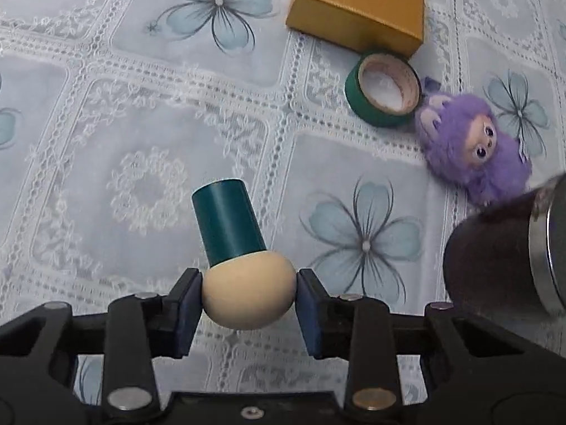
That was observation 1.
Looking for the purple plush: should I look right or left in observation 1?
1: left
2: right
2: right
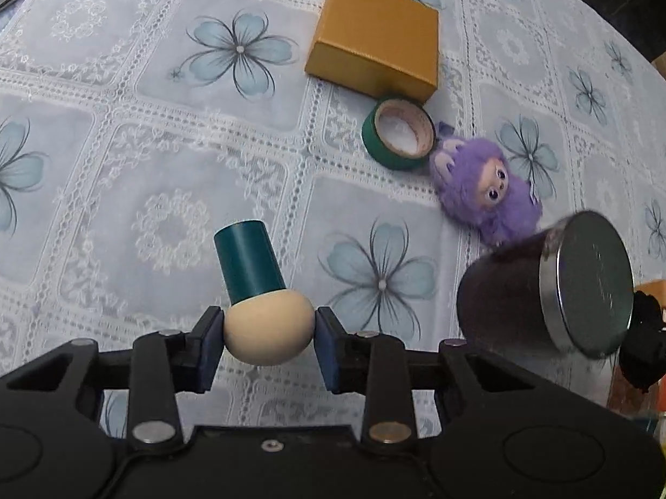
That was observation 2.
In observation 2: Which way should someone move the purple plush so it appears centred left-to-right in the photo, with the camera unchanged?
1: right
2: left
2: left
